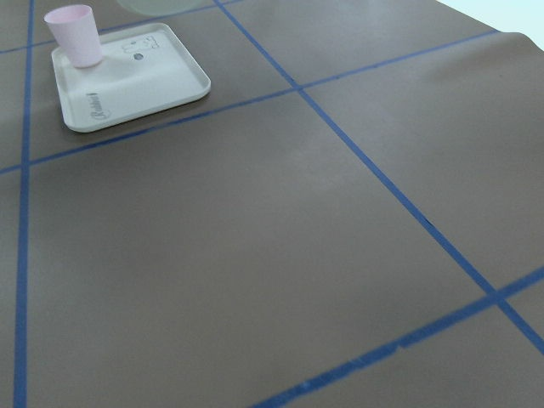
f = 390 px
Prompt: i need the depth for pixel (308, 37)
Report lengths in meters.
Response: 0.73 m

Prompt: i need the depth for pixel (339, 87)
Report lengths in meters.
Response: 0.60 m

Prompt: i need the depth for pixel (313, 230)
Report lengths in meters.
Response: 0.41 m

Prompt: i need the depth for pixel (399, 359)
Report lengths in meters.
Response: 0.31 m

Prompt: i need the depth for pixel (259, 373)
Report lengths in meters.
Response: 0.31 m

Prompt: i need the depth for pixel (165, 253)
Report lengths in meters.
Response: 0.40 m

